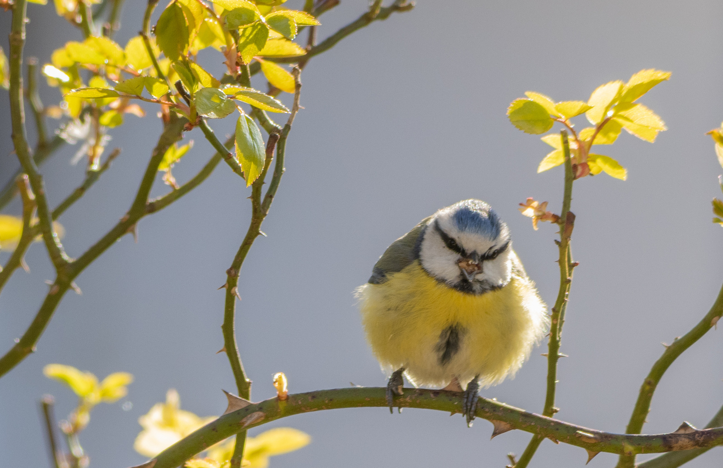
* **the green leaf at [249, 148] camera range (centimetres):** 34.6
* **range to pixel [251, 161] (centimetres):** 34.5
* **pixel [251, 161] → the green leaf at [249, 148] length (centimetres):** 0.5
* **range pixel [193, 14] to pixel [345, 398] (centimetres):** 16.8
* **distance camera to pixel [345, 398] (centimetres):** 40.5
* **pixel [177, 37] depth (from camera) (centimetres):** 35.8
